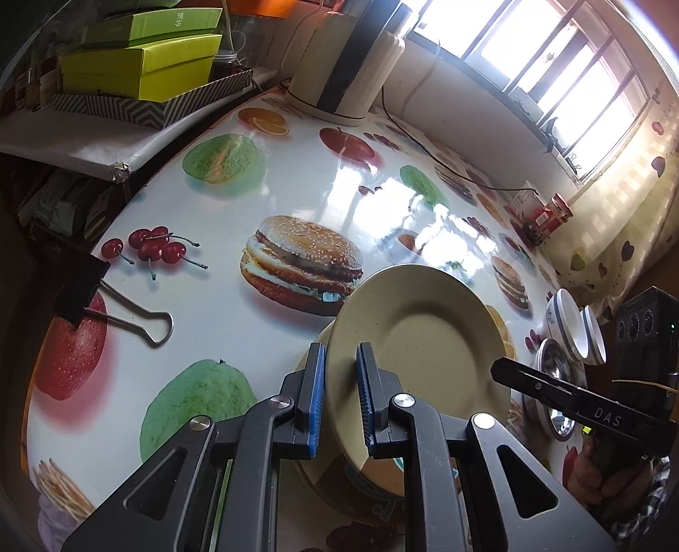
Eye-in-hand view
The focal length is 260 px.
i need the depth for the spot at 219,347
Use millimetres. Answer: 140 mm
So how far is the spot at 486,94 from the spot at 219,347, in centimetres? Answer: 72.4 cm
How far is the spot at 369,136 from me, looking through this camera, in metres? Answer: 0.376 m
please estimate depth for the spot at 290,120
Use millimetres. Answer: 305 mm
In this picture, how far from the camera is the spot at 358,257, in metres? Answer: 0.219 m
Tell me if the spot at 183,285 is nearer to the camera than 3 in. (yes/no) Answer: no
